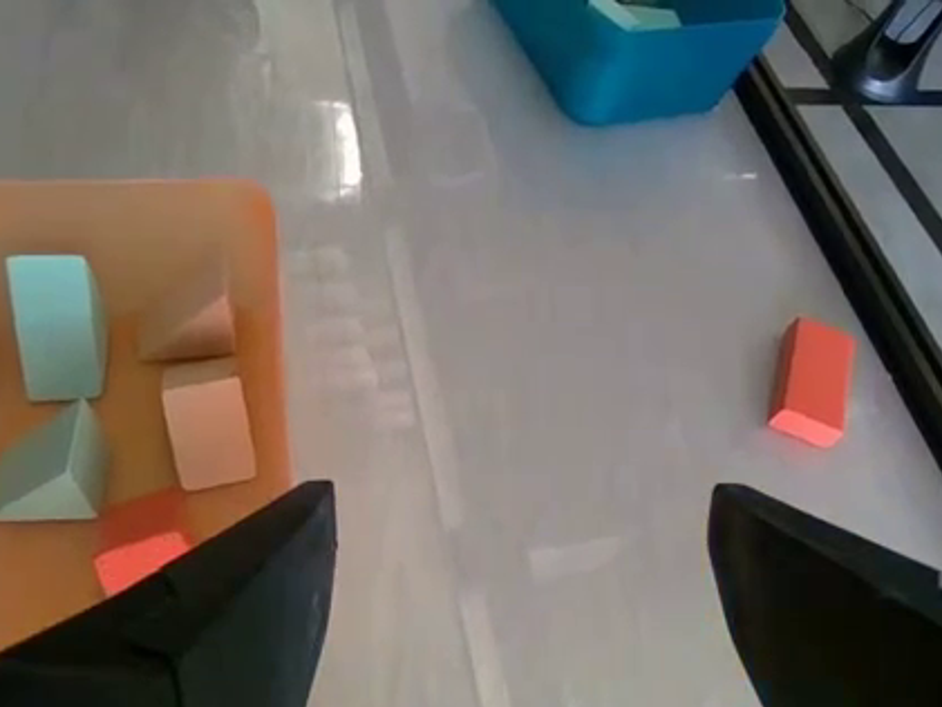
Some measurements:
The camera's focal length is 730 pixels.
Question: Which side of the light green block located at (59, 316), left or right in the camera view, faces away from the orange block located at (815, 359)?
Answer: left

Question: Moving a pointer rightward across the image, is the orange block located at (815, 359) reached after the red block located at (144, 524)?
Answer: yes

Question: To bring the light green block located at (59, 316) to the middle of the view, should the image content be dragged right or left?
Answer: right

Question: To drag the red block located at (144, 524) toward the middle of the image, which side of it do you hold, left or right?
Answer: right

